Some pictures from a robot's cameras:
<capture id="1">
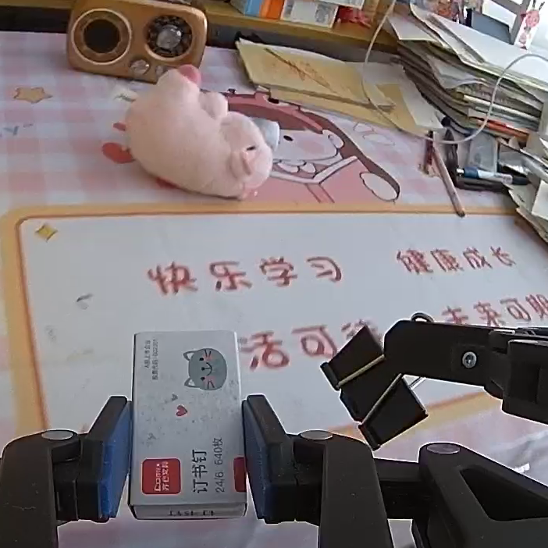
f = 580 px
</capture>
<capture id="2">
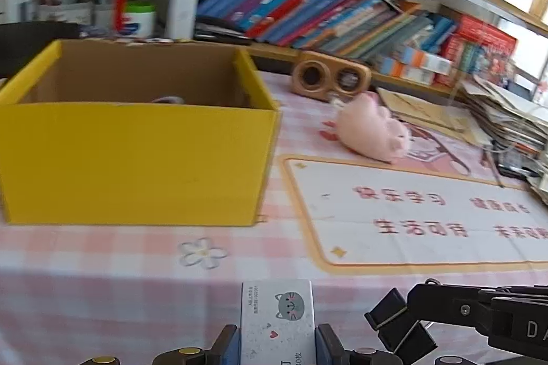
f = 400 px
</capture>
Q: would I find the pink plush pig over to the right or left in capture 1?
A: Left
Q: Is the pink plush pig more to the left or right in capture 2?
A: Right
